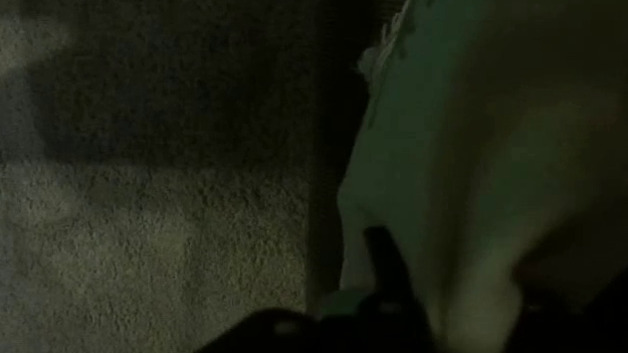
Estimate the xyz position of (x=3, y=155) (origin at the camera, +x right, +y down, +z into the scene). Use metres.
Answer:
(-0.610, -0.041, 1.419)

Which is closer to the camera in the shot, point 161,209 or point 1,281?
point 161,209

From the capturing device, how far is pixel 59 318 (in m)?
1.464

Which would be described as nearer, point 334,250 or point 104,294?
point 334,250

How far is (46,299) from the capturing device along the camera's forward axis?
4.814 ft

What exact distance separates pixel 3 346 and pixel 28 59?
2.095 feet

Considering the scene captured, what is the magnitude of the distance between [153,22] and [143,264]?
1.456 ft

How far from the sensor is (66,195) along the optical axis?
1379 millimetres

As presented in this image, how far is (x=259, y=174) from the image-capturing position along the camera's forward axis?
1.210 metres

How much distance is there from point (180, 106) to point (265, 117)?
0.159 meters

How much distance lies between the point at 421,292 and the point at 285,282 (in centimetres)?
111.6

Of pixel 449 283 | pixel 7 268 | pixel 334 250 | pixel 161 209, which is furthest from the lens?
pixel 7 268

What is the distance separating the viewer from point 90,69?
1.287 metres

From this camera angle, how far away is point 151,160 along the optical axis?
4.216 feet

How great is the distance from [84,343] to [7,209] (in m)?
0.311

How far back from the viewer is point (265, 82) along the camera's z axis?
1164 millimetres

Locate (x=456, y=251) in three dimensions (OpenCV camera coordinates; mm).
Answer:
(28, 15, 143)

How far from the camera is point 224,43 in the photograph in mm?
1175

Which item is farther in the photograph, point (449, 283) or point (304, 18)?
point (304, 18)

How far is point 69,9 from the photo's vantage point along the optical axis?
1.274 m

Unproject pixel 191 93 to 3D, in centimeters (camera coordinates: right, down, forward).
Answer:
(-20.6, -13.8, 122.2)

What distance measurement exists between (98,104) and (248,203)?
1.090ft

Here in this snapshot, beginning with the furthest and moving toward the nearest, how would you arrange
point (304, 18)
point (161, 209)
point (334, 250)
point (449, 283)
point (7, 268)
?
point (7, 268), point (161, 209), point (304, 18), point (334, 250), point (449, 283)
